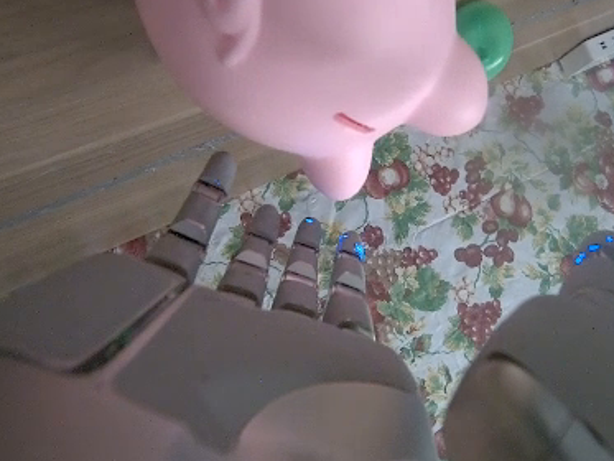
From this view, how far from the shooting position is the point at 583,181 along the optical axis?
70.0 centimetres

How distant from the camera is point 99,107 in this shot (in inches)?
10.73

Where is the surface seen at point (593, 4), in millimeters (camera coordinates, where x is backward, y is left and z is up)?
(-502, -434, 317)

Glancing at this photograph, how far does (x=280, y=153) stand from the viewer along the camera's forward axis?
1.786 feet

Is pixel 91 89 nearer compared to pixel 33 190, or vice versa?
pixel 91 89

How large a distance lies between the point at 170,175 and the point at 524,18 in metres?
0.47

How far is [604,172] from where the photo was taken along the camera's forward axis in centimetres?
70.6

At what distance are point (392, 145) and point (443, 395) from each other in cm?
43.5

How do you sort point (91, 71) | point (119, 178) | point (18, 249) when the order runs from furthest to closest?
1. point (18, 249)
2. point (119, 178)
3. point (91, 71)

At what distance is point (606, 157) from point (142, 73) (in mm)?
876

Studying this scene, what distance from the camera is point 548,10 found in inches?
17.77

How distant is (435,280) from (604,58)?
1.877ft

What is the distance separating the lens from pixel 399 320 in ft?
2.14

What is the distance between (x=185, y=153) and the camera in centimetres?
40.3

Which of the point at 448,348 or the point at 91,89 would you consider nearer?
the point at 91,89

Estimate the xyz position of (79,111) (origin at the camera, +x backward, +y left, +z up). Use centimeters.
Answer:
(-26.8, 15.1, 7.5)

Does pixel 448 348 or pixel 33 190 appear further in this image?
pixel 448 348

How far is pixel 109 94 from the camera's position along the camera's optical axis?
26.3cm

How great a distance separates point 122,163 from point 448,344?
57.3cm

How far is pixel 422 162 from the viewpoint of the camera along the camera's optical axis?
0.69 meters

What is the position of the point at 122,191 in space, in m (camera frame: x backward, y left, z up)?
(-0.428, 0.197, 0.040)

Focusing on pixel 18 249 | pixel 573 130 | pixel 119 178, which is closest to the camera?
pixel 119 178

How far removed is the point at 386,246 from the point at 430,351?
0.19 m
